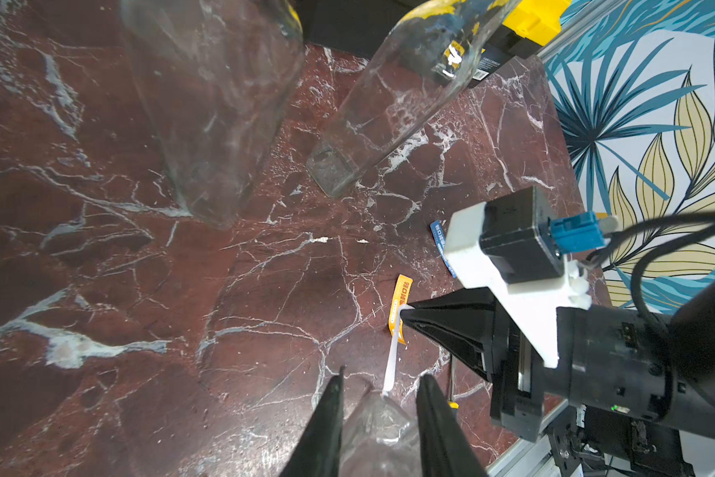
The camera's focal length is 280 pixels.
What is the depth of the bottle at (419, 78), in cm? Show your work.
Actual span ≈ 5.5 cm
Edge pixels: (378, 49), (449, 100)
Apparent span = sqrt((449 - 378)^2 + (100 - 49)^2) = 87 px
Depth = focal length * actual span / apparent span = 280 * 5.5 / 87 = 17.7 cm
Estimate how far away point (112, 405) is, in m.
0.20
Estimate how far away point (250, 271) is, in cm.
26.3
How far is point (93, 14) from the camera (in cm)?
24.0
